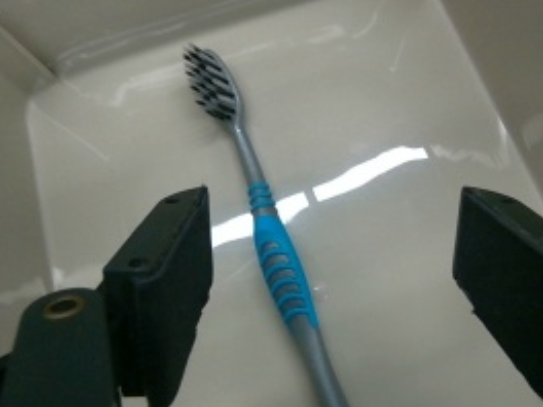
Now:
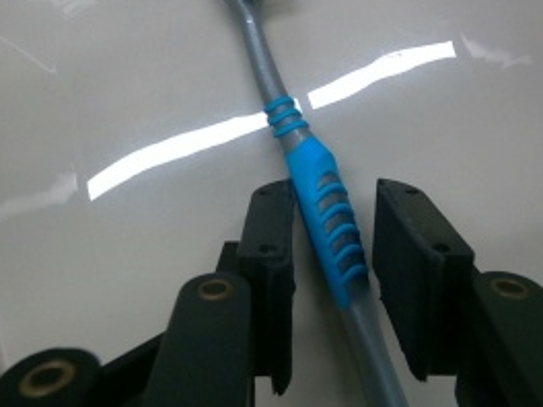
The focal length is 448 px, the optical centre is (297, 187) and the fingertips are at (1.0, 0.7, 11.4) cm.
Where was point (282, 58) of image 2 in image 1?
[272, 157]
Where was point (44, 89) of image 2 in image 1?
[105, 174]
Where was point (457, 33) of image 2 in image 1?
[427, 140]
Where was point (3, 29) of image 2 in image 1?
[75, 128]
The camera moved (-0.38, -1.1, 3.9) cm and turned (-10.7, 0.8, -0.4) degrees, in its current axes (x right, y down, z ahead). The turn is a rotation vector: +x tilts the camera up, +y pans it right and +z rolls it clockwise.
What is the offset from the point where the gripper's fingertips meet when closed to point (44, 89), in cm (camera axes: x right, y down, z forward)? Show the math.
Match in image 1: (105, 174)
Lens distortion: small
With the camera's turn undone = (105, 174) rotated by (10.7, -0.8, 0.4) degrees = (93, 87)
Parallax in x = 93 - 44 = 49 px
Pixels from centre = 93 - 297 = -204 px
Depth = (focal length × move right - pixels from centre × move ahead) / parallax = (448 × (-0.38) - (-204) × 3.9) / 49 = (-170.24 - (-795.6)) / 49 = 625.36 / 49 = 12.8 cm
Right of the camera = (x - centre x) × depth / focal length = (44 - 297) × 12.8 / 448 = -7.2 cm
Down from the camera = (y - centre y) × depth / focal length = (89 - 187) × 12.8 / 448 = -2.8 cm
Offset = (right, down, depth) - fingertips = (-7.2, -2.8, 12.8) - (1.0, 0.7, 11.4) = (-8.2, -3.5, 1.4) cm
Would the fingertips close on that exact spot? no
